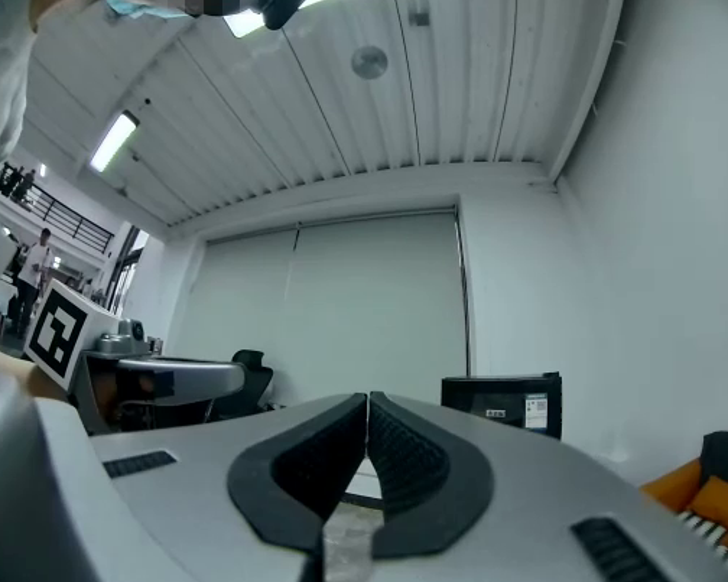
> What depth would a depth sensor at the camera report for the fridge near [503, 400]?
0.55 m
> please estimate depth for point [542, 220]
1.48 m
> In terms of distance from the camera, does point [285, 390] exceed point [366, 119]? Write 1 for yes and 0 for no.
1
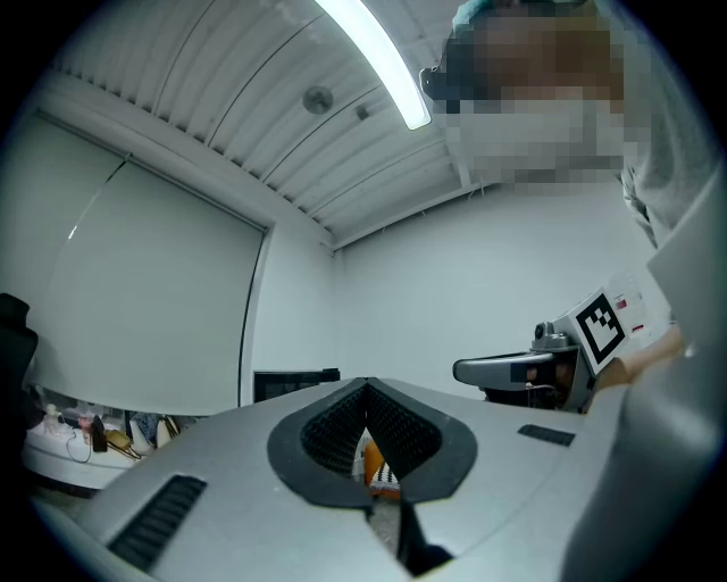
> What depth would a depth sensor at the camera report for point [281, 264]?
1.67 m
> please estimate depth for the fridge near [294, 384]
0.66 m
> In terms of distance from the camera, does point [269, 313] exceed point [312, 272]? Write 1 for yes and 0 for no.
0
